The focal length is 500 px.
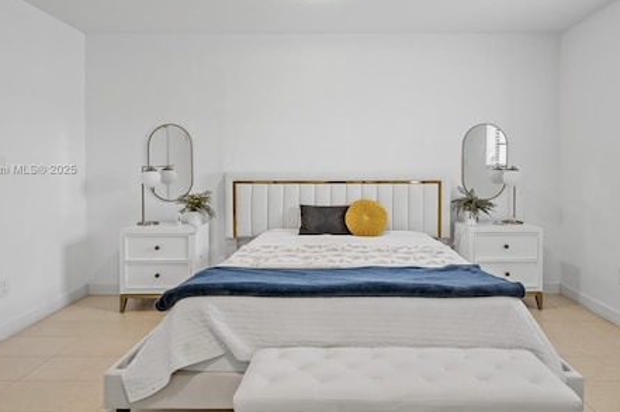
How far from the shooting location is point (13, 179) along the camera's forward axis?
3.90 m

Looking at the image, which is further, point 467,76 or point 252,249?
point 467,76

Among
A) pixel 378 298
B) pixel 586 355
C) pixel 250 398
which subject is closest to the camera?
pixel 250 398

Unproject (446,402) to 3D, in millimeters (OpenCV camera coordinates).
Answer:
(495, 706, 1821)

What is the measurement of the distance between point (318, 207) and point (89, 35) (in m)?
2.78

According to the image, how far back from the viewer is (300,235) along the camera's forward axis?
432 cm

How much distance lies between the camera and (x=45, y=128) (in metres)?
4.31

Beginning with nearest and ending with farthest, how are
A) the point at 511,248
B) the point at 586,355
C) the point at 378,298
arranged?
the point at 378,298, the point at 586,355, the point at 511,248

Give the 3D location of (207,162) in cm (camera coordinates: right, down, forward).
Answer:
(-99, -43, 490)

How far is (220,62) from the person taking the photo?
4.81 metres

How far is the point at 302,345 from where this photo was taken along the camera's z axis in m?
2.36

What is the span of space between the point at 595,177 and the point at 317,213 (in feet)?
7.87

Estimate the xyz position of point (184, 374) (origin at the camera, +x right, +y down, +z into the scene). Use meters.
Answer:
(-0.55, 0.75, 2.34)

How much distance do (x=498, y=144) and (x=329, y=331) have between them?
3.12m

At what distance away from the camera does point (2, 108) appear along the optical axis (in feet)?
12.3

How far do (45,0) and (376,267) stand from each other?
328 cm

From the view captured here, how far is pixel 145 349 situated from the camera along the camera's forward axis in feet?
7.80

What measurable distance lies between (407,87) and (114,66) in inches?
111

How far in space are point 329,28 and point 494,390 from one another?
11.8 ft

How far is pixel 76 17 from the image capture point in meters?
4.35

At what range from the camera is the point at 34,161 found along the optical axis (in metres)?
4.17

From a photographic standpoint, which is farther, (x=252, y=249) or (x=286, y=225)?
(x=286, y=225)

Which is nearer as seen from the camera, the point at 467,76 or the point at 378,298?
the point at 378,298
